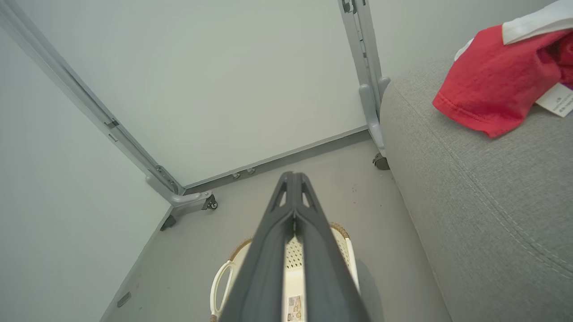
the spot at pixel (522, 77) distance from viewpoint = 20.8 cm.
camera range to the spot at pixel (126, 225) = 79.9 cm.
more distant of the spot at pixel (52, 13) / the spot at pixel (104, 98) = The spot at pixel (104, 98).
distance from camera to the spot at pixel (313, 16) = 65.7 cm.
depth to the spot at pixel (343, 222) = 64.5 cm.
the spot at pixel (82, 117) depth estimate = 74.8 cm.
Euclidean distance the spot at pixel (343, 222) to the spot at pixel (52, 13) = 115.6 cm.
